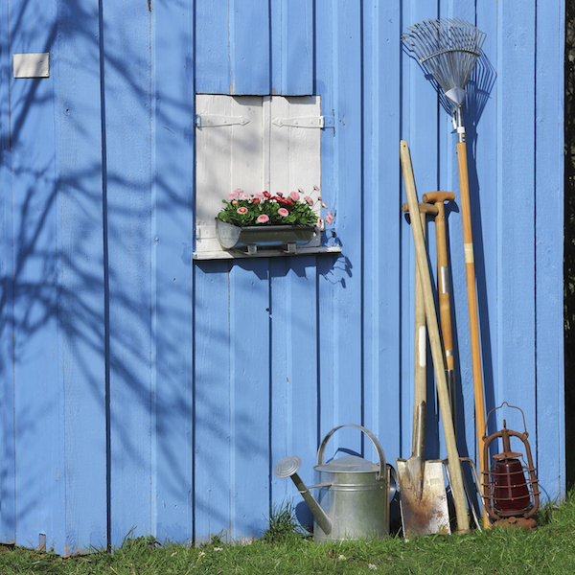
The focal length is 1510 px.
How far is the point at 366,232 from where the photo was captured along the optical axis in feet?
26.5

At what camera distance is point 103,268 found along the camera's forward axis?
710 cm

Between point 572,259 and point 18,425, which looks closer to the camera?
point 18,425

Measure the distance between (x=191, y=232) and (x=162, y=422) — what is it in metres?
0.94

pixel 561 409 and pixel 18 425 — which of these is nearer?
pixel 18 425

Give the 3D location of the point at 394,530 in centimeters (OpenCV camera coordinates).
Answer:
(57, 130, 807)

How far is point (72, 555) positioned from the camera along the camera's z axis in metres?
7.14

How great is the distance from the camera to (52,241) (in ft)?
23.1

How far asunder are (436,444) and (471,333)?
2.26 feet

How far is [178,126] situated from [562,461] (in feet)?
10.7

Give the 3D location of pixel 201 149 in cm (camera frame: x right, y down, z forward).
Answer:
(-42, -68, 743)

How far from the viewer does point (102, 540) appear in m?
7.21

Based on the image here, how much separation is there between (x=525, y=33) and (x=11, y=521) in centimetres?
390

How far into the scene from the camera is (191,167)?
7.34 meters

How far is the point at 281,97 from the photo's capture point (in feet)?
25.2

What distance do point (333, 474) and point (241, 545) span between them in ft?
1.95

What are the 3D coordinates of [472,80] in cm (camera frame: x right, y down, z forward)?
(104, -115, 843)

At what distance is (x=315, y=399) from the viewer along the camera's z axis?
789 centimetres

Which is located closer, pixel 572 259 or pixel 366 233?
pixel 366 233

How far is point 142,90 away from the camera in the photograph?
7.12 metres

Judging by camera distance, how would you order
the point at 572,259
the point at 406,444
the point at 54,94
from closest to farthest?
1. the point at 54,94
2. the point at 406,444
3. the point at 572,259

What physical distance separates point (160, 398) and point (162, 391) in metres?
0.03

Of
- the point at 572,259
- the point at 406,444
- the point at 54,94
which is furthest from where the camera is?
the point at 572,259
